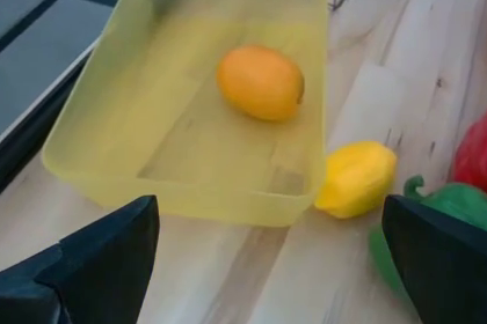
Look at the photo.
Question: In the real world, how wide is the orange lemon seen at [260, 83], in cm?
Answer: 7.4

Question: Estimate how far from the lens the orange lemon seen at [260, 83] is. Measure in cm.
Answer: 30.0

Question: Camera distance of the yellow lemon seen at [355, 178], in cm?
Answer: 25.4

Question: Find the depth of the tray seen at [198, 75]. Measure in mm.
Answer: 374

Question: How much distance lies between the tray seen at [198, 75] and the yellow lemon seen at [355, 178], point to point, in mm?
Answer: 192

